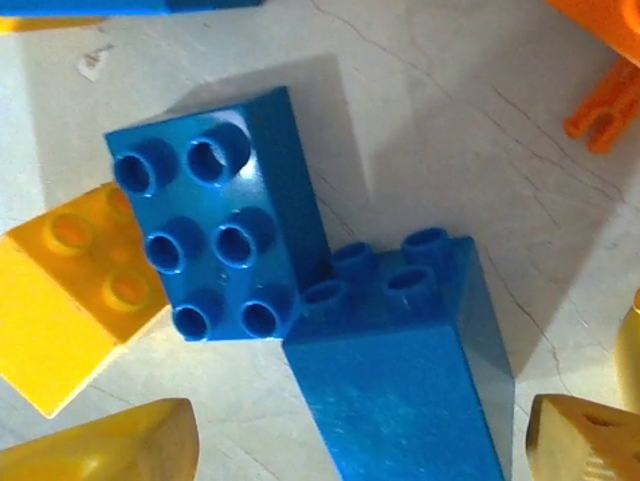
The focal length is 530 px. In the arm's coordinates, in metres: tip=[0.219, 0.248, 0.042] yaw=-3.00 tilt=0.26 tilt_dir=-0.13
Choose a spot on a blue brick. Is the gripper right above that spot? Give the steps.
Blue brick: pixel (400, 399)
Where the gripper would land: (361, 426)
Error right in the image ≈ 0.007 m
Error up in the image ≈ 0.008 m
Image right, in the arm's axes = (cos(yaw), sin(yaw)) = (cos(-3.00), sin(-3.00)) = (-0.990, -0.141)
Image up, in the arm's axes = (-sin(yaw), cos(yaw)) = (0.141, -0.990)
Move = error right · image right + error up · image up = 0.007 · (-0.990, -0.141) + 0.008 · (0.141, -0.990) = (-0.006, -0.009) m
Target = tip + move = (0.219, 0.248) + (-0.006, -0.009) = (0.213, 0.239) m
Distance to move = √((-0.006)² + (-0.009)²) = 0.011 m
Lined up (within 0.02 m)? 0.011 < 0.02, so yes
